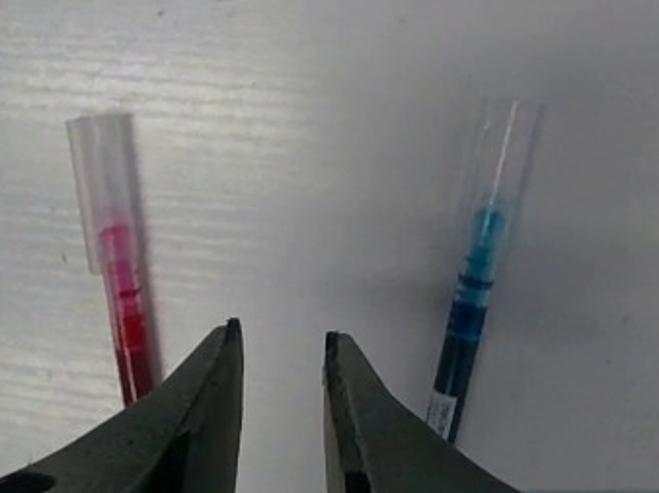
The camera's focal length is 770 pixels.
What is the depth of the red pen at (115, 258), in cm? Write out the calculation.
Actual span: about 1.6 cm
Edge pixels: (88, 263), (142, 255)
Span in the image = sqrt((142 - 88)^2 + (263 - 255)^2) = 55 px
Distance from the camera = focal length * actual span / span in the image = 770 * 1.6 / 55 = 22.4 cm
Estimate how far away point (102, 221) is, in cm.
21.2
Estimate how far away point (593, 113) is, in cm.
20.2
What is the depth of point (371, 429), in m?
0.099
